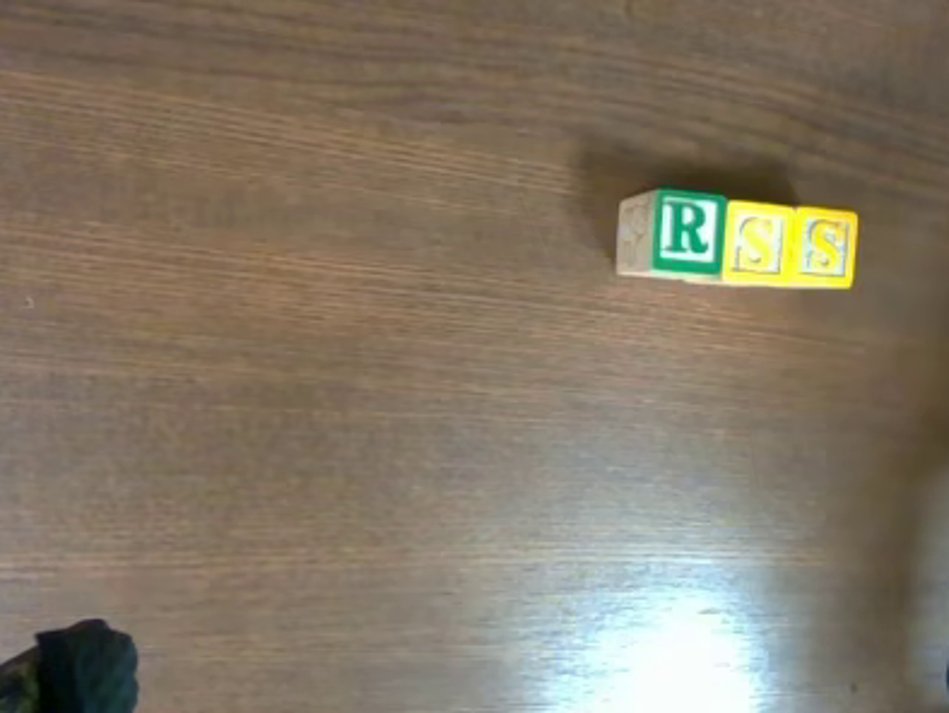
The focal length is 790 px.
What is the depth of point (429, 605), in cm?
30.5
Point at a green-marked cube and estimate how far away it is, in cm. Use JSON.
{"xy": [670, 242], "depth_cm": 28.8}
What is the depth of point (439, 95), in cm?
28.6
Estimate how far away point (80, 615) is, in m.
0.267
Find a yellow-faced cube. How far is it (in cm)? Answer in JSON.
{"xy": [762, 225], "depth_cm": 29.9}
